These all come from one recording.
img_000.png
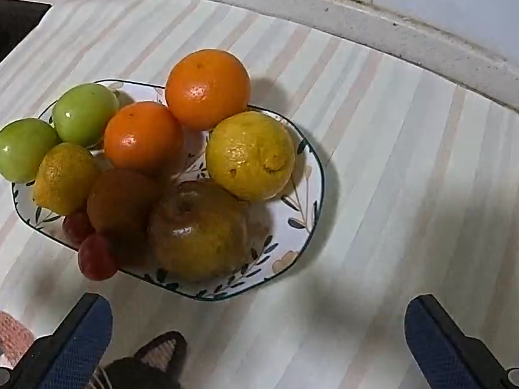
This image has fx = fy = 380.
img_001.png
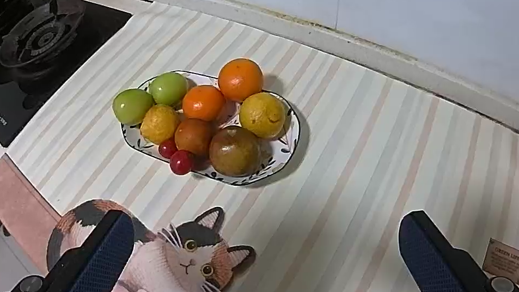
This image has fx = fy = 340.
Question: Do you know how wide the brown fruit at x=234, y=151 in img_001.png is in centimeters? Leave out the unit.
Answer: 6

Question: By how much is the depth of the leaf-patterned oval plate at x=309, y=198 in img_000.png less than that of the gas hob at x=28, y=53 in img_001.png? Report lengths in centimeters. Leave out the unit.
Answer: 36

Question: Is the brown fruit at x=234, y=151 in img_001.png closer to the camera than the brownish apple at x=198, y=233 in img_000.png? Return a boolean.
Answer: False

